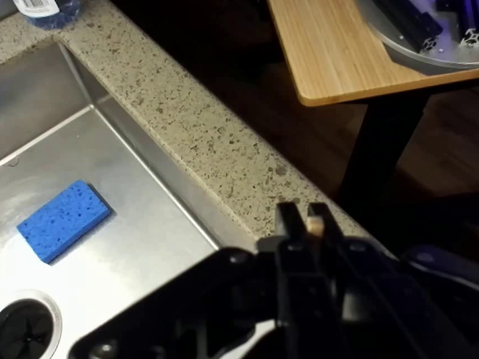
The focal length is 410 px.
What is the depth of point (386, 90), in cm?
54.1
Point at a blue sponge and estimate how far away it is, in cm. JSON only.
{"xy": [59, 223], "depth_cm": 57.1}
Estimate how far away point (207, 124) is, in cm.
46.3
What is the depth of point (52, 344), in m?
0.52
